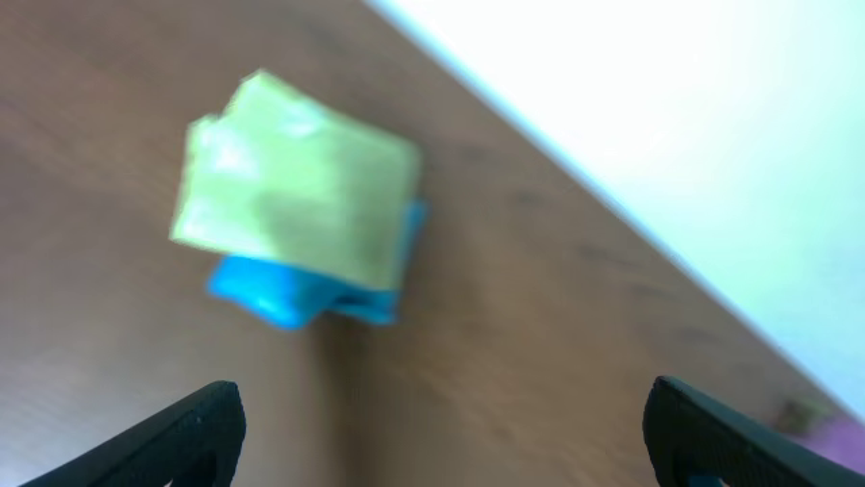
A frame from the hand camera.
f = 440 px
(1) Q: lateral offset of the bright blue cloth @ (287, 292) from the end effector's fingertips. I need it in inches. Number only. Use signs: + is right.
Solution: -4.3
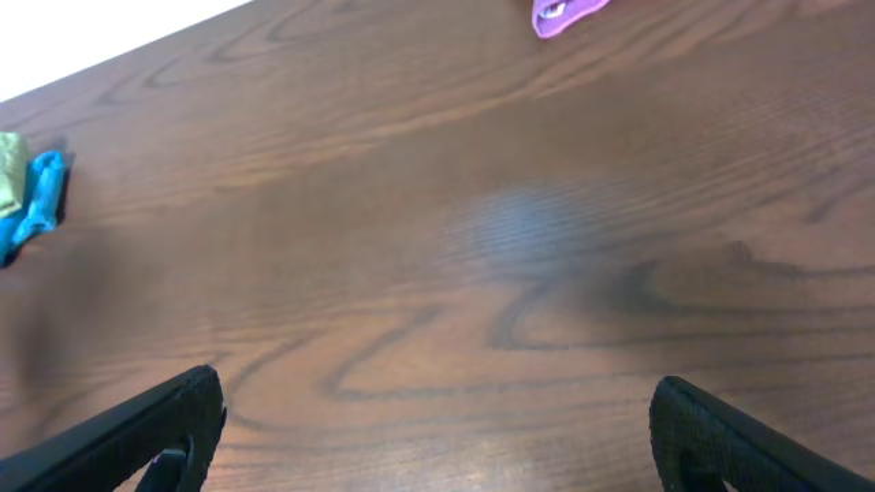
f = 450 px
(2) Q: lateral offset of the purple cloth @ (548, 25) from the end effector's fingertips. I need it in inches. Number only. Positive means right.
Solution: 4.3
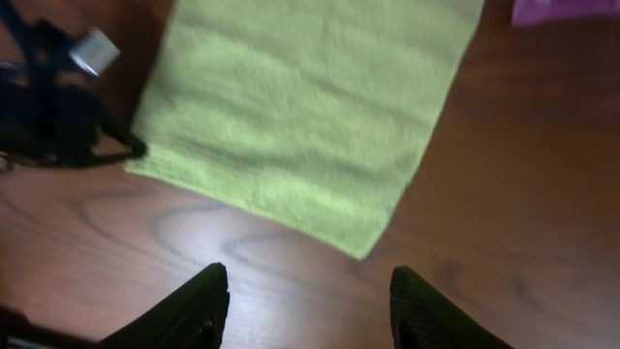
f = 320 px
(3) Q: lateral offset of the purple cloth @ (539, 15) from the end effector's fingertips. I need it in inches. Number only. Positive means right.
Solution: 8.7
